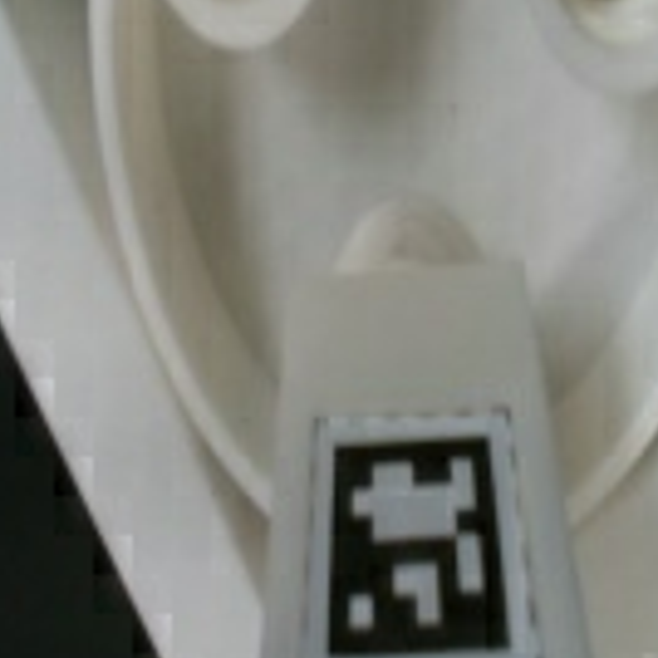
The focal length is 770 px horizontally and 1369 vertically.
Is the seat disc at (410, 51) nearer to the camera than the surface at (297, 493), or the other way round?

The surface at (297, 493)

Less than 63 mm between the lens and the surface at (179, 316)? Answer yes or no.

No

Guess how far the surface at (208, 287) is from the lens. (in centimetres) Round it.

14 cm

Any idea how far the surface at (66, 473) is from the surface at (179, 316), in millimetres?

53 mm

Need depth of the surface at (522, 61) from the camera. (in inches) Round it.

5 in

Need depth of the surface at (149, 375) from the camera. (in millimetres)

136 mm

